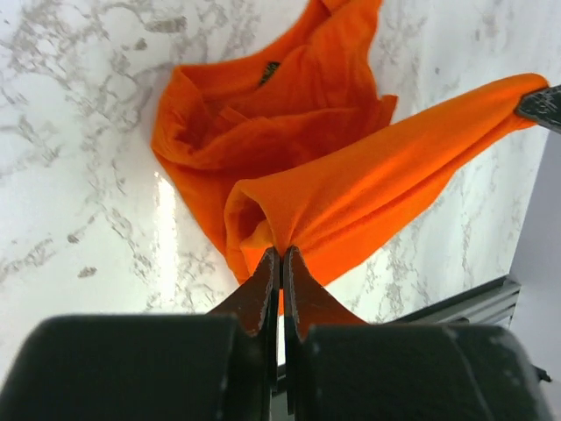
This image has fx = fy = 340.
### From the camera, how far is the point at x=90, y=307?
~23.4 cm

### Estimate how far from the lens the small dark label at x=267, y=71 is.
~25.4 cm

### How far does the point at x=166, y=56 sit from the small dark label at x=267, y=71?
~7.3 cm

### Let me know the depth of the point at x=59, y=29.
~18.5 cm

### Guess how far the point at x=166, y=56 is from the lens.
~21.8 cm

